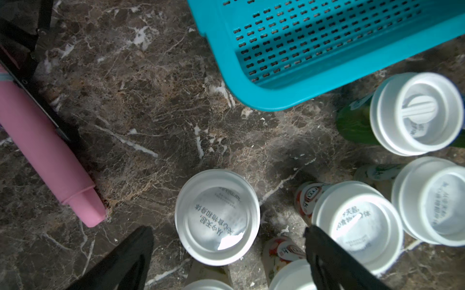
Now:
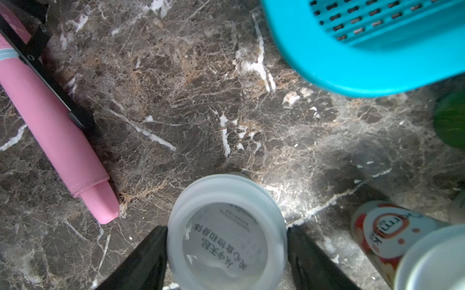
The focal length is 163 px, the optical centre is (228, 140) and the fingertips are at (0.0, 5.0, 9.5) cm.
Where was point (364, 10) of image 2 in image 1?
[278, 57]
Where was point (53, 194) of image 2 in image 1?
[31, 208]
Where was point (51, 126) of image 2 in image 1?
[40, 141]
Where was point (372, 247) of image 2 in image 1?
[304, 210]
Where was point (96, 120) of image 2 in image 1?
[81, 135]
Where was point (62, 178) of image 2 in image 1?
[48, 189]
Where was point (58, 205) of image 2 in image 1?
[37, 218]
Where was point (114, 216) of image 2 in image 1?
[101, 220]
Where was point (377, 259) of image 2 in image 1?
[306, 217]
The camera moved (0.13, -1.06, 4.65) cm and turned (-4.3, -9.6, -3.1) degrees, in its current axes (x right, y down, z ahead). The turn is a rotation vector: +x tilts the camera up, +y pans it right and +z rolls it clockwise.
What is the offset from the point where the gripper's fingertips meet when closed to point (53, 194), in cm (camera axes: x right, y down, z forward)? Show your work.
Match in image 1: (31, 208)
Lens distortion: small
Corrected for the turn = (31, 208) rotated by (4.3, 9.6, 3.1) degrees = (88, 177)
Shift in x = 88 - 53 = 35 px
Pixels from centre = 88 - 228 = -140 px
Depth = (focal length * move right - pixels from centre * move ahead) / shift = (163 * 0.13 - (-140) * 4.65) / 35 = (21.19 - (-651)) / 35 = 672.19 / 35 = 19.2 cm
Right of the camera: about -20.7 cm
Down from the camera: about 5.9 cm
From the fingertips = (right, down, depth) - fingertips = (-20.7, 5.9, 19.2) - (0.0, 5.0, 9.5) = (-20.7, 0.9, 9.7) cm
Would the fingertips close on that exact spot? no
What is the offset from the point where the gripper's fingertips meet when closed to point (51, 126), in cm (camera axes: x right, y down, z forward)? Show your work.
Match in image 1: (40, 141)
Lens distortion: small
Corrected for the turn = (40, 141) rotated by (4.3, 9.6, 3.1) degrees = (94, 121)
Shift in x = 94 - 51 = 43 px
Pixels from centre = 94 - 228 = -134 px
Depth = (focal length * move right - pixels from centre * move ahead) / shift = (163 * 0.13 - (-134) * 4.65) / 43 = (21.19 - (-623.1)) / 43 = 644.29 / 43 = 15.0 cm
Right of the camera = (x - centre x) * depth / focal length = (51 - 228) * 15.0 / 163 = -16.3 cm
Down from the camera = (y - centre y) * depth / focal length = (126 - 140) * 15.0 / 163 = -1.3 cm
From the fingertips = (right, down, depth) - fingertips = (-16.3, -1.3, 15.0) - (0.0, 5.0, 9.5) = (-16.3, -6.3, 5.5) cm
Would the fingertips close on that exact spot? no
